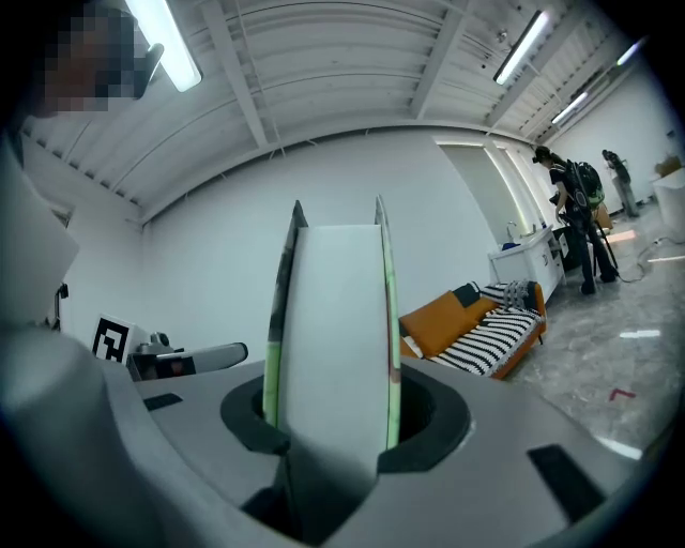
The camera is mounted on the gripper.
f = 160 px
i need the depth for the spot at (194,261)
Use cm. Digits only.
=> 127
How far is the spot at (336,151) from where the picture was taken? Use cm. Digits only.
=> 154
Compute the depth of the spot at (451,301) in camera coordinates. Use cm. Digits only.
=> 119
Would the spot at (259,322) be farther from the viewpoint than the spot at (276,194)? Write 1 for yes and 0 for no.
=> 0
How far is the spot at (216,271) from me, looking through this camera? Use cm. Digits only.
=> 127
